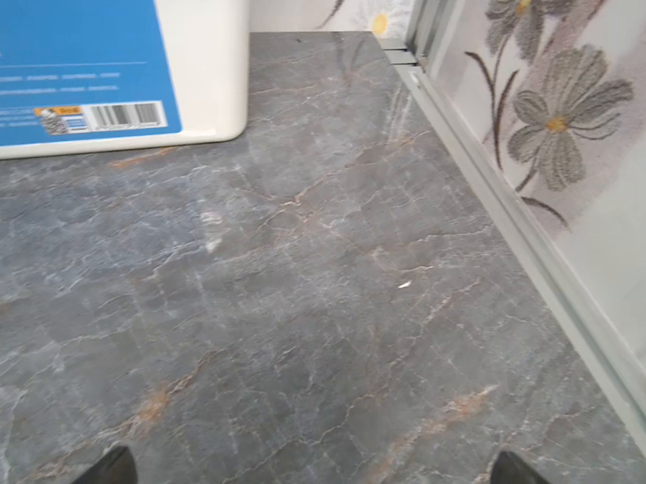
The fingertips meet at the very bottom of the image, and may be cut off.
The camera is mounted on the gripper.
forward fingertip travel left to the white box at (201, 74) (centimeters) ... 19
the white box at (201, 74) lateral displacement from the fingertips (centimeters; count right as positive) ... -7
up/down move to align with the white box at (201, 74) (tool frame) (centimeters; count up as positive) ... 9
